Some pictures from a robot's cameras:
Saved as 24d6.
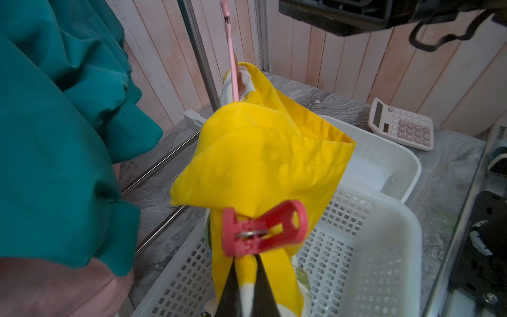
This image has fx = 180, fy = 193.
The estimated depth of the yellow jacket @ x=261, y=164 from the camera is 9 centimetres.
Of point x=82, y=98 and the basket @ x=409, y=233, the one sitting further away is the basket @ x=409, y=233.
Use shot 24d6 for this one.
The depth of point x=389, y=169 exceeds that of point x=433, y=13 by 26 centimetres.
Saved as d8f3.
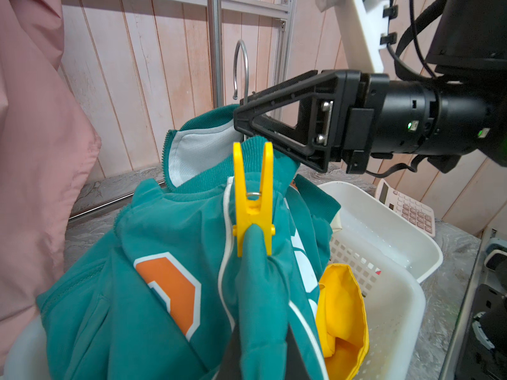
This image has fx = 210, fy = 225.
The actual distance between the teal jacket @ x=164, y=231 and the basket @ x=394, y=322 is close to 26 centimetres.
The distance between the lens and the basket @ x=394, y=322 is 23 centimetres.
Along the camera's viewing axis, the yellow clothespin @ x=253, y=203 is 10 centimetres out.
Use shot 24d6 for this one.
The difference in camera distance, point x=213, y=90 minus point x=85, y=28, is 13 centimetres.
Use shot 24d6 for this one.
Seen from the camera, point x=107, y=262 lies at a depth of 12 centimetres.
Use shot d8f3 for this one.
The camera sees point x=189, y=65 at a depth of 61 centimetres.
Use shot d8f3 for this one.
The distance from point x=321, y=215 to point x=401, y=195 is 39 centimetres.
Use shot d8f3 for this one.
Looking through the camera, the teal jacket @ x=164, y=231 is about 15 centimetres away.
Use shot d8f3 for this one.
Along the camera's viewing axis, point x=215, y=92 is 41 centimetres out.
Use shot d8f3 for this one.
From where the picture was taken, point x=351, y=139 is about 15 centimetres away.
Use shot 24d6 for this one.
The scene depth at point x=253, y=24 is 69 centimetres.
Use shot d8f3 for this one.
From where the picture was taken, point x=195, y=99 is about 66 centimetres away.
